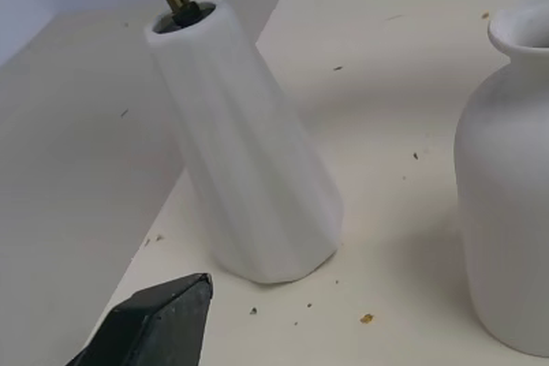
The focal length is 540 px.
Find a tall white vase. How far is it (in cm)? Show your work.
Pixel: (271, 202)
Opposite edges: (201, 2), (293, 278)
Span in the image = √((293 − 201)² + (278 − 2)²) = 291 px
Real span ≈ 14.5 cm
Depth = focal length × real span ÷ span in the image = 540 × 14.5 ÷ 291 = 26.9 cm
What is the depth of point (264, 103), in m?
0.255
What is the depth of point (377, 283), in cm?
29.0
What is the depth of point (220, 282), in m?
0.319
